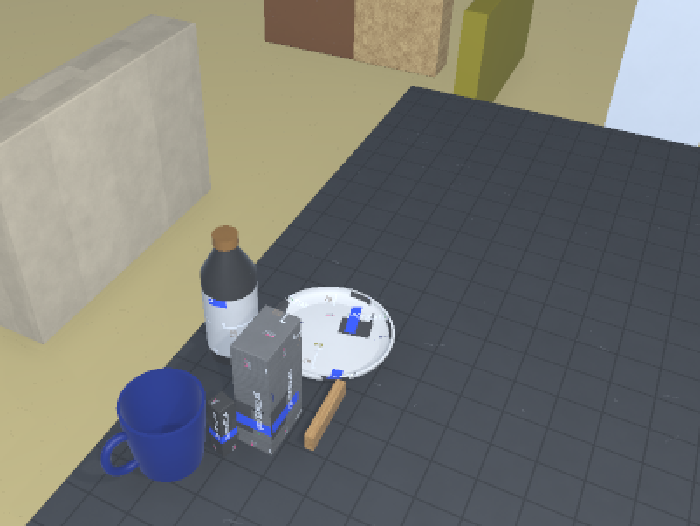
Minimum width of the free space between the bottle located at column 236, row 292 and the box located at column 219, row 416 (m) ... 0.104
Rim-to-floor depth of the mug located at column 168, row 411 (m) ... 0.079
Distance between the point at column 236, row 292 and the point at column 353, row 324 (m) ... 0.194
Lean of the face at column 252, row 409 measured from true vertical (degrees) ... 0
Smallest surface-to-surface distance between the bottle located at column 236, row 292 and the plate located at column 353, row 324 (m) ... 0.007
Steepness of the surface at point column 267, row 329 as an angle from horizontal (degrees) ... 0
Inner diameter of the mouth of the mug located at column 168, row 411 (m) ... 0.083
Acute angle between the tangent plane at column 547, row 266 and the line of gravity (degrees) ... 90
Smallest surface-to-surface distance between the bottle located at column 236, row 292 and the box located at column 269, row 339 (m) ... 0.063
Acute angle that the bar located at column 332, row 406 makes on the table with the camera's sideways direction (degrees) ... 67
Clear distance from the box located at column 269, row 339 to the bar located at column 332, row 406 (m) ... 0.023
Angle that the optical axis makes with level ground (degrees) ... 40
